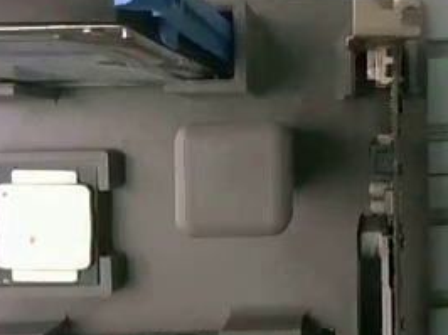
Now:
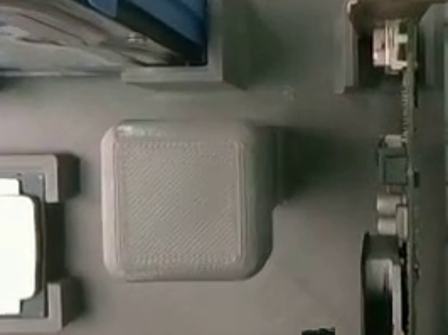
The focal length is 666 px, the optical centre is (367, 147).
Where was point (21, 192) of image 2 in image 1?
[78, 182]
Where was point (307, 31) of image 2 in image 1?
[313, 48]
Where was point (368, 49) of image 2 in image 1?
[362, 65]
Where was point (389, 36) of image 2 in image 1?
[379, 57]
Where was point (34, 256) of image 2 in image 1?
[89, 234]
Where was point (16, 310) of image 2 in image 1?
[74, 278]
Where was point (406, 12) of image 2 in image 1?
[391, 41]
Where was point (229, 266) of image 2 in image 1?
[264, 226]
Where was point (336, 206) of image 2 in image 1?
[337, 193]
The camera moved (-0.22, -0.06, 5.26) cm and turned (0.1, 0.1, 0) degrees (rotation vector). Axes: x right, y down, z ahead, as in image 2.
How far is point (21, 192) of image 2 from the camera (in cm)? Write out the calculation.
In image 1: (78, 182)
Lens distortion: small
Without the rotation = (78, 182) rotated by (-0.1, -0.1, 0) degrees = (77, 183)
Shift in x = 77 - 21 = 56 px
Pixels from centre = 77 - 367 = -290 px
Depth = (focal length * move right - pixels from centre * move ahead) / shift = (666 * (-0.22) - (-290) * 5.26) / 56 = (-146.52 - (-1525.4)) / 56 = 1378.88 / 56 = 24.6 cm
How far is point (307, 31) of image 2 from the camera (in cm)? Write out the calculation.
In image 1: (313, 48)
Lens distortion: small
Without the rotation = (313, 48) rotated by (-0.1, -0.1, 0) degrees = (312, 49)
Shift in y = 49 - 31 = 18 px
Pixels from centre = 49 - 147 = -98 px
Depth = (focal length * move down - pixels from centre * move ahead) / shift = (666 * (-0.06) - (-98) * 5.26) / 18 = (-39.96 - (-515.48)) / 18 = 475.52 / 18 = 26.4 cm
